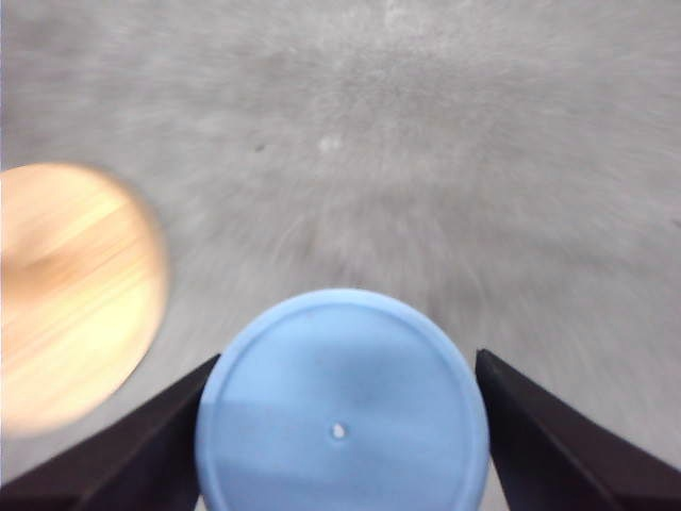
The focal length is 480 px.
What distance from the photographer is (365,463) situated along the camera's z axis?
0.089m

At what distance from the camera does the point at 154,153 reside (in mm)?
285

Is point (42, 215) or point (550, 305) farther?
point (42, 215)

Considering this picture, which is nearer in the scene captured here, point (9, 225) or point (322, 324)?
point (322, 324)

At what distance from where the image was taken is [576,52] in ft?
0.878

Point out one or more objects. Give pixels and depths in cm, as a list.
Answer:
- stand (69, 298): 25.7 cm

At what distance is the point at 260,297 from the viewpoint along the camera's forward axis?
0.260 m

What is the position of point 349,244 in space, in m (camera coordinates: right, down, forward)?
(0.000, -0.005, 0.260)

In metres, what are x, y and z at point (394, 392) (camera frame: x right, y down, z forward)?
(0.008, 0.026, 0.091)

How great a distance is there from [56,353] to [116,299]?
4.1 centimetres

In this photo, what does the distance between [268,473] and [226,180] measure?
0.693 ft

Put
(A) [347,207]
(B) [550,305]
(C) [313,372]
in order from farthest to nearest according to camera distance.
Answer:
(A) [347,207] > (B) [550,305] > (C) [313,372]

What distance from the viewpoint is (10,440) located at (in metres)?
0.259

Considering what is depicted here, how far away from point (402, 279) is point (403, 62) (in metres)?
0.127

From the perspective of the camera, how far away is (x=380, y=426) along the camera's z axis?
3.54 inches

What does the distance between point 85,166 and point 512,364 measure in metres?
0.262

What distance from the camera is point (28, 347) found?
0.254 m

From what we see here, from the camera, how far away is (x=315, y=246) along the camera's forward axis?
262 millimetres
